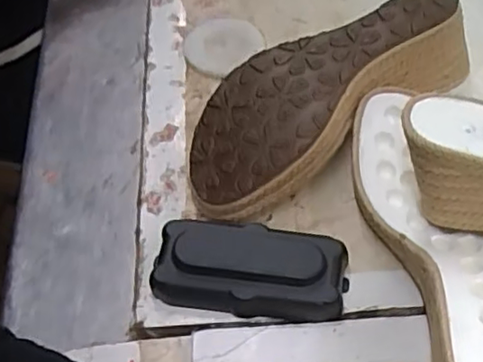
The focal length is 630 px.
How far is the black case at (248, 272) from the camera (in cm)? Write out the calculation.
Edge pixels: (157, 254), (348, 286)
Real size: about 11.1 cm
Size in the image = sqrt((348 - 157)^2 + (286 - 254)^2) = 194 px
Distance = focal length * real size / size in the image = 630 * 11.1 / 194 = 36.0 cm
